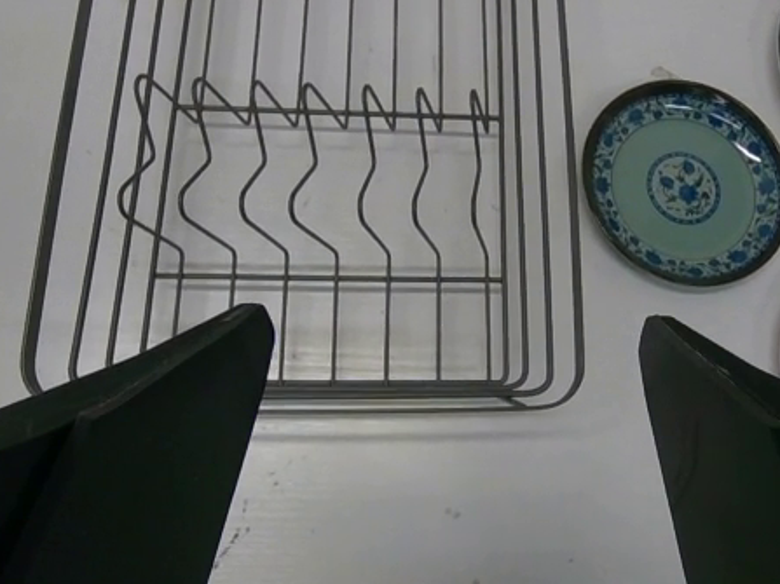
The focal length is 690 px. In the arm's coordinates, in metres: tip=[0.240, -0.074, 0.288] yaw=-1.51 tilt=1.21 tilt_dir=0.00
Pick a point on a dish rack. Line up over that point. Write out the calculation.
Dish rack: pixel (314, 128)
Going straight down, the gripper lands at: (397, 421)
Error right in the picture: about -0.064 m
Error up in the picture: about 0.190 m
Picture right, in the arm's axes = (cos(yaw), sin(yaw)) = (cos(-1.51), sin(-1.51)) = (0.061, -0.998)
Picture up, in the arm's axes = (-sin(yaw), cos(yaw)) = (0.998, 0.061)
Move = error right * picture right + error up * picture up = -0.064 * (0.061, -0.998) + 0.190 * (0.998, 0.061) = (0.186, 0.075) m
Goal = tip + move = (0.240, -0.074) + (0.186, 0.075) = (0.426, 0.001) m
Length of the move = sqrt(0.186^2 + 0.075^2) = 0.201 m
Lined up already (within 0.02 m)? 0.201 >= 0.02, so no
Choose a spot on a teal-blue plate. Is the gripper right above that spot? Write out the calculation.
Teal-blue plate: pixel (683, 169)
Going straight down, the gripper lands at: (397, 421)
Error right in the picture: about 0.192 m
Error up in the picture: about 0.175 m
Picture right, in the arm's axes = (cos(yaw), sin(yaw)) = (cos(-1.51), sin(-1.51)) = (0.061, -0.998)
Picture up, in the arm's axes = (-sin(yaw), cos(yaw)) = (0.998, 0.061)
Move = error right * picture right + error up * picture up = 0.192 * (0.061, -0.998) + 0.175 * (0.998, 0.061) = (0.186, -0.181) m
Goal = tip + move = (0.240, -0.074) + (0.186, -0.181) = (0.426, -0.255) m
Length of the move = sqrt(0.186^2 + (-0.181)^2) = 0.260 m
Lined up (within 0.02 m)? 0.260 >= 0.02, so no
